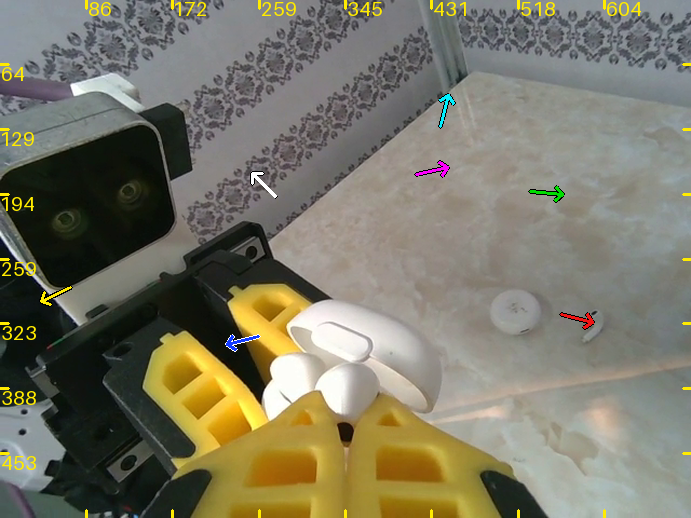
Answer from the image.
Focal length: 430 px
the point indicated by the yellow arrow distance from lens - 20.6 cm
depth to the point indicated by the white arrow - 71.9 cm
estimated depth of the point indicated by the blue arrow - 16.4 cm
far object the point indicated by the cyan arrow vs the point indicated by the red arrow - the point indicated by the cyan arrow
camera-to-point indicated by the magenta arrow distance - 64.2 cm
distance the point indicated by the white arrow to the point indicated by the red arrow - 54.7 cm
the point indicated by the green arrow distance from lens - 52.0 cm
